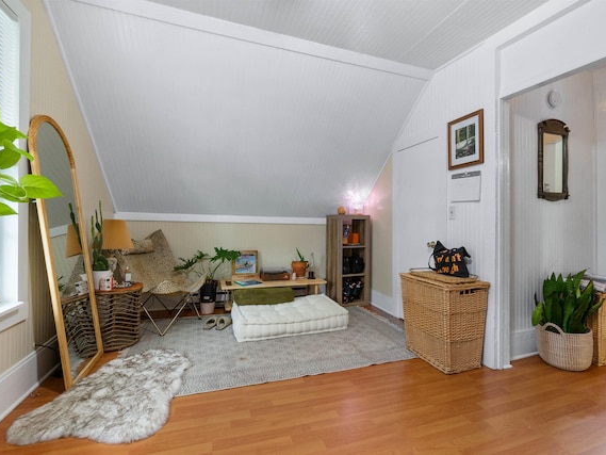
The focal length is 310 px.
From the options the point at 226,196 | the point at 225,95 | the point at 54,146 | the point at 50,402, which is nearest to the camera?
the point at 50,402

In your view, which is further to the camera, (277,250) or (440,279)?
(277,250)

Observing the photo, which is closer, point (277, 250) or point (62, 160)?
point (62, 160)

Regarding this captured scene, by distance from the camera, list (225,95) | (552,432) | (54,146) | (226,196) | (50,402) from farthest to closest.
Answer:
(226,196)
(225,95)
(54,146)
(50,402)
(552,432)

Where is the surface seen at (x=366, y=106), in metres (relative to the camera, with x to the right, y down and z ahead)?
(0.68, -1.27, 3.19)

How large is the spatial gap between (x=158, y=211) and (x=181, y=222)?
294mm

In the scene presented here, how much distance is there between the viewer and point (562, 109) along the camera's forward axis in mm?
2692

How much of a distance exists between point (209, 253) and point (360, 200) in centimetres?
217

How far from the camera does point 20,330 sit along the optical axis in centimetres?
196

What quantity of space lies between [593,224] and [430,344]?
2.09 metres

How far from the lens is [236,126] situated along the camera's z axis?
10.3 ft

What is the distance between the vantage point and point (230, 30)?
245cm

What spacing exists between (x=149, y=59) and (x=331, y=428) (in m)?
2.96

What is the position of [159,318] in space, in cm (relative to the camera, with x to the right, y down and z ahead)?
(-162, 103, 356)

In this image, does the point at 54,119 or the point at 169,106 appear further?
the point at 169,106

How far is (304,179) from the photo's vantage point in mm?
3842

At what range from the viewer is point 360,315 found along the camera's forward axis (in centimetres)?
357

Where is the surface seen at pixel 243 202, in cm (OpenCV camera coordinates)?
(-76, -31, 399)

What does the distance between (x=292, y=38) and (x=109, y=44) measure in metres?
1.43

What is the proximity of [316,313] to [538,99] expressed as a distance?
281cm

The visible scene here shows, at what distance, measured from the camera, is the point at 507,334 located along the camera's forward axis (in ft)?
7.63

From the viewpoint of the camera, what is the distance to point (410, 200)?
334 cm

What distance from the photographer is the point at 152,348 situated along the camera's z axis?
2644 mm
